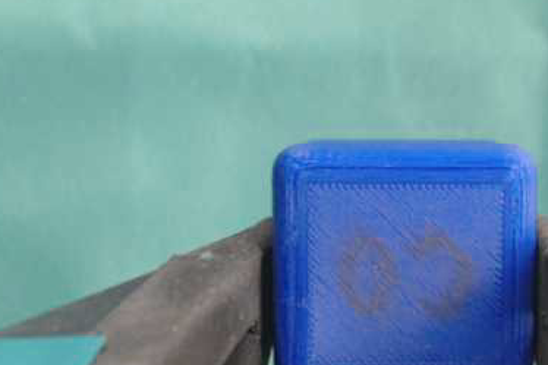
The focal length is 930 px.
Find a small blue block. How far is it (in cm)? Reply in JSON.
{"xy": [406, 236], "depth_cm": 14.0}
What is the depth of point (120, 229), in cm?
30.6
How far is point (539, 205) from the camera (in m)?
0.316
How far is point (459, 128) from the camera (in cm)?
31.4
